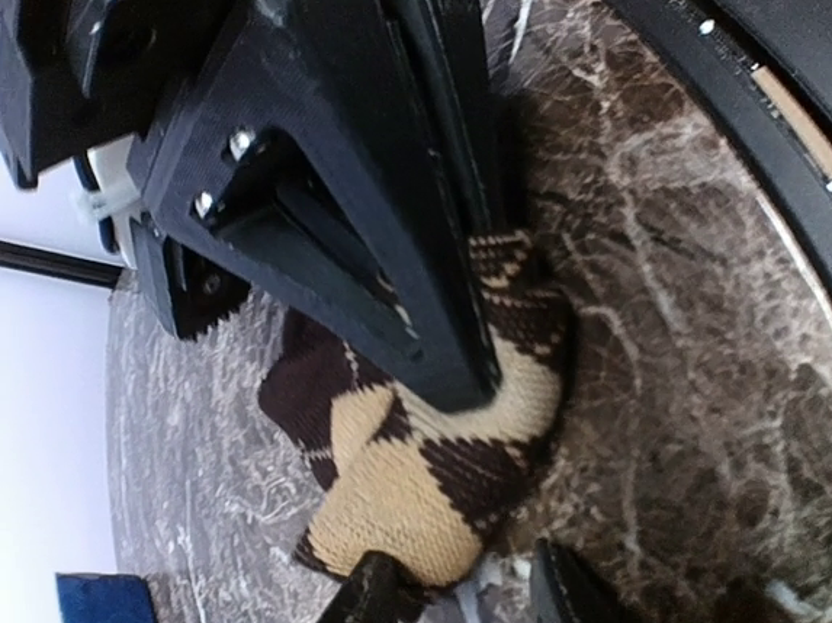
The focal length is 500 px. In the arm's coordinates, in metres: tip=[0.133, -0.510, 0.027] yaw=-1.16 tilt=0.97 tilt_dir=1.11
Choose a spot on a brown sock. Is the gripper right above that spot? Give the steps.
Brown sock: pixel (421, 482)
Going straight down, the gripper lands at: (463, 563)
Gap right in the image ≈ -0.005 m
Gap up in the image ≈ 0.016 m
Image right, in the arm's axes = (cos(yaw), sin(yaw)) = (cos(-1.16), sin(-1.16)) = (0.399, -0.917)
Image up, in the arm's axes = (-sin(yaw), cos(yaw)) = (0.917, 0.399)
Move = gap right × image right + gap up × image up = -0.005 × (0.399, -0.917) + 0.016 × (0.917, 0.399) = (0.013, 0.011) m
Goal = tip + move = (0.133, -0.510) + (0.013, 0.011) = (0.146, -0.499) m
Distance to move = √(0.013² + 0.011²) = 0.017 m
Lined up (within 0.02 m)? 0.017 < 0.02, so yes
